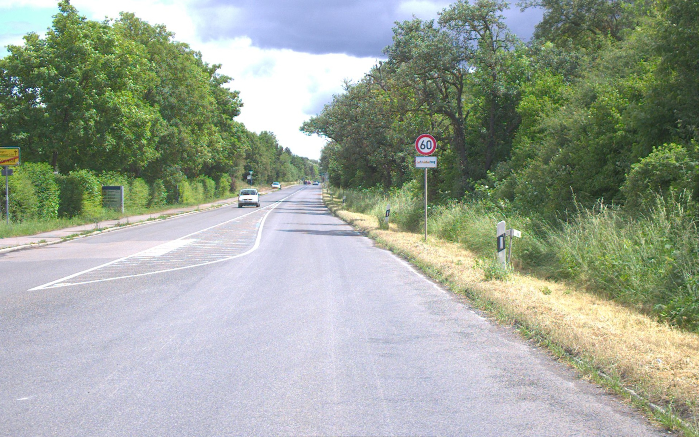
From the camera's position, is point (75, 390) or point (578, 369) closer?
point (75, 390)

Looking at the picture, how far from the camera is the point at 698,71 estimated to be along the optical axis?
2565cm

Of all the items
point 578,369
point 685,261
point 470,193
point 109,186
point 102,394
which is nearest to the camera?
point 102,394

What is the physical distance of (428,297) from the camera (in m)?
18.2

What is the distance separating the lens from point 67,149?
59.6 m

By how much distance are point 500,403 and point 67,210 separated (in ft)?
159

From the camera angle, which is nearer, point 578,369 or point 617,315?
point 578,369

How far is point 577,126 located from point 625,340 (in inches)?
880

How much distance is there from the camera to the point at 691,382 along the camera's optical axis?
9198 millimetres

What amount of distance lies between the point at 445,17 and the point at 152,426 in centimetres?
3986

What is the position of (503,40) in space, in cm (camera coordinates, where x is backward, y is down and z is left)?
(-4373, -604, -547)

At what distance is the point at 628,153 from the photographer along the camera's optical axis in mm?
27337

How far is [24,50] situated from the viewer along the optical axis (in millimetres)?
57555

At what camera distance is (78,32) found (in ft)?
186

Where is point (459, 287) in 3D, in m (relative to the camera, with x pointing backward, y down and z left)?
(-19.69, 1.16, -1.77)

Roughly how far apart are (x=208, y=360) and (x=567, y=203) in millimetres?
19382

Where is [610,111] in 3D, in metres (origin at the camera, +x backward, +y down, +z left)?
(-28.02, -2.28, -5.91)

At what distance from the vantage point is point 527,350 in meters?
12.3

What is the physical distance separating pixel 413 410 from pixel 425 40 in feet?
122

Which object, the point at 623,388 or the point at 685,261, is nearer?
the point at 623,388

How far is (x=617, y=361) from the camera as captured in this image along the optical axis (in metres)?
10.3

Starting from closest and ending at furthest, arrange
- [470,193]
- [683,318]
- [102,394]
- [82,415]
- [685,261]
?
[82,415] < [102,394] < [683,318] < [685,261] < [470,193]

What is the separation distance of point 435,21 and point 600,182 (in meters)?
19.8
